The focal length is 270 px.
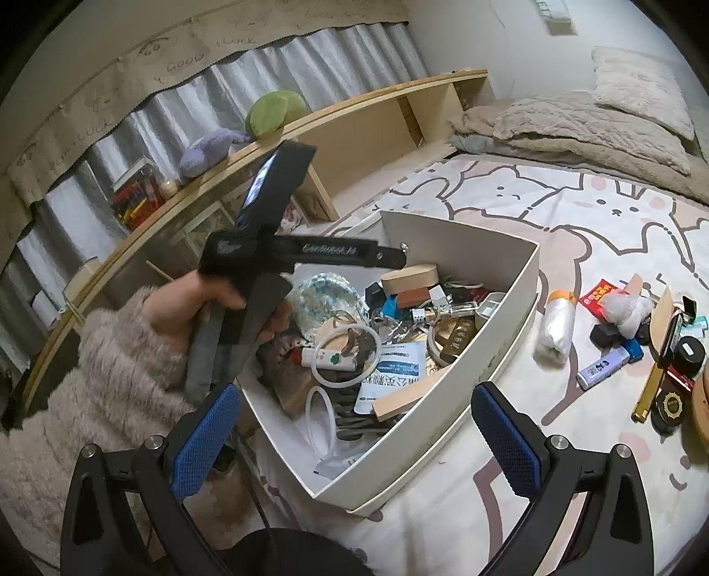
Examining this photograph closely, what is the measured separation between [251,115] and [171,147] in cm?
36.0

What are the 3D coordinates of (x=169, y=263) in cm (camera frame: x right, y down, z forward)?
(-50.0, -10.9, 59.7)

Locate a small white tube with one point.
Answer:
[602,368]

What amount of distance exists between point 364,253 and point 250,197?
98mm

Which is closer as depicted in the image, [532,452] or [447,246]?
[532,452]

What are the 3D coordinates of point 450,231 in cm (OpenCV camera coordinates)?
(12.1, -9.4, 33.2)

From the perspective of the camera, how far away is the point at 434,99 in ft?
2.74

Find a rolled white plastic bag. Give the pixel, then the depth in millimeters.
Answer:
(556, 327), 237 millimeters

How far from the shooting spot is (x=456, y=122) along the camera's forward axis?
780 mm

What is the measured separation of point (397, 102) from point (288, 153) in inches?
42.14

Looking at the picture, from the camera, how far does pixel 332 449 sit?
0.23 meters

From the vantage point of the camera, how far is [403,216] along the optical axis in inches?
15.17

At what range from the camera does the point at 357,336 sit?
30.8 cm

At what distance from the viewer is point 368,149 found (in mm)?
927

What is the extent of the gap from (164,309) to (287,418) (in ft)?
0.65

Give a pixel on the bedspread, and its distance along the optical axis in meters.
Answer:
(554, 213), 0.429 meters

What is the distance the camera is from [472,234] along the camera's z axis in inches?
12.00

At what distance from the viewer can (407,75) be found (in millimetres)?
919

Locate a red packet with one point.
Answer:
(600,290)

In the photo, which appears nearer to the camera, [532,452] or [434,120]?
[532,452]

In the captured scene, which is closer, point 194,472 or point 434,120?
point 194,472
